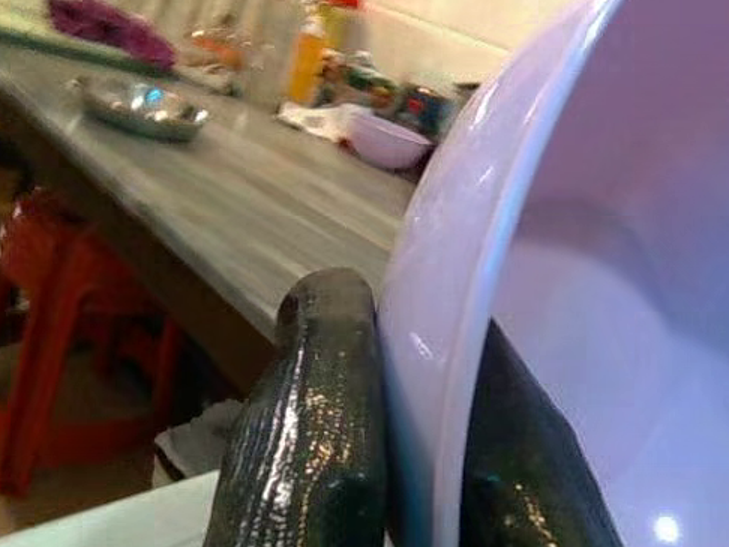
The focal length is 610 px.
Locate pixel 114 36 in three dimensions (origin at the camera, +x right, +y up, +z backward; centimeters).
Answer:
(-41.2, 39.2, -99.8)

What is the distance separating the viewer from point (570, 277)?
0.132 metres

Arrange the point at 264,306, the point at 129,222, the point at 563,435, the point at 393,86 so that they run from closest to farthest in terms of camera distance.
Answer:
the point at 563,435 → the point at 264,306 → the point at 129,222 → the point at 393,86

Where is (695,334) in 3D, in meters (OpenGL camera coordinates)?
(0.077, -0.014, -0.144)

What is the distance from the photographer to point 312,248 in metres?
0.556

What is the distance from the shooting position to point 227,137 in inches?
34.17

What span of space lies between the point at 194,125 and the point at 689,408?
2.251 feet

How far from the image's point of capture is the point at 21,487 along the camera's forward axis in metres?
1.037

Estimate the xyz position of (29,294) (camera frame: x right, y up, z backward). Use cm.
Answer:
(-53.9, -3.3, -96.5)

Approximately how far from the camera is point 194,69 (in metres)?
1.191

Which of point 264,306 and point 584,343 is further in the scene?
point 264,306

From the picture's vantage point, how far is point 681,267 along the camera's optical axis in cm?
13.9

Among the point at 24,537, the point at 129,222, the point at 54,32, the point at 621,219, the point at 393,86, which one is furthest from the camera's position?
the point at 393,86

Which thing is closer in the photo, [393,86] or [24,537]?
[24,537]

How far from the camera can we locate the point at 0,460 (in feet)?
3.348

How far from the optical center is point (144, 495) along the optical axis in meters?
0.230

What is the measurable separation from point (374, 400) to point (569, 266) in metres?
0.081

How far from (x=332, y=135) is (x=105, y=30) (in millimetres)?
411

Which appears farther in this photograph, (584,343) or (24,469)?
(24,469)

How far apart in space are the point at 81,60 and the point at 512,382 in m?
1.043

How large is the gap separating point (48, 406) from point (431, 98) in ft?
2.781

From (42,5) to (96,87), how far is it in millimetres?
435

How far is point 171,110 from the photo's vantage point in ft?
2.501
